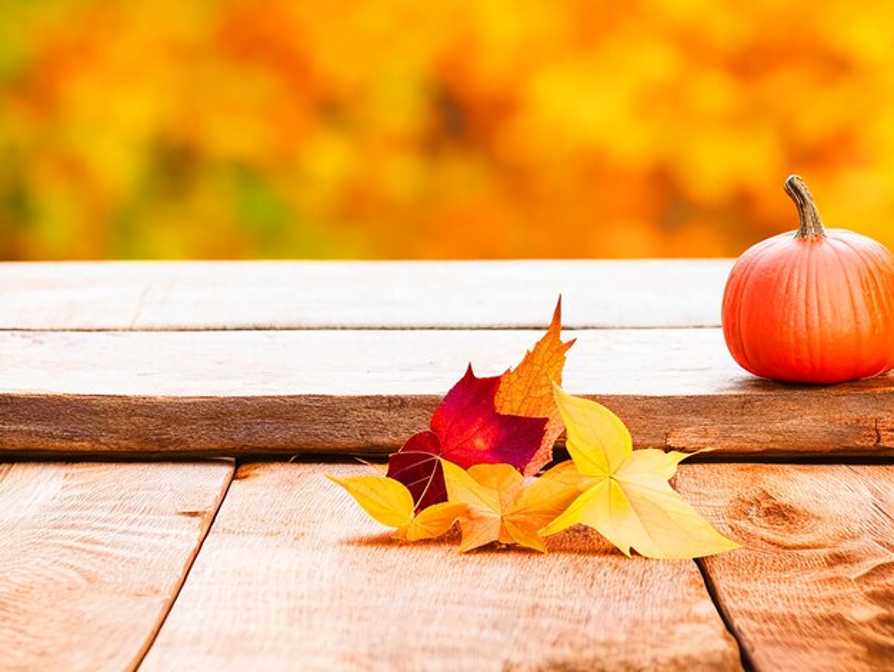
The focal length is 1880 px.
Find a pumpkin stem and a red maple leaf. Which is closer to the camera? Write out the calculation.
Pumpkin stem: pixel (804, 209), depth ≈ 121.2 cm
Red maple leaf: pixel (464, 439), depth ≈ 101.2 cm
Compare the depths: 101.2 < 121.2
Answer: red maple leaf
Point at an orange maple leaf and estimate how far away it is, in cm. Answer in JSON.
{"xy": [537, 388], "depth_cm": 103.2}
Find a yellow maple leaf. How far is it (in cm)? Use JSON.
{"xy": [630, 489], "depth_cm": 96.9}
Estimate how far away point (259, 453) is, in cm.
115.0
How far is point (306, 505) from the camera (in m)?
1.055
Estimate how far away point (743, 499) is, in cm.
106.3
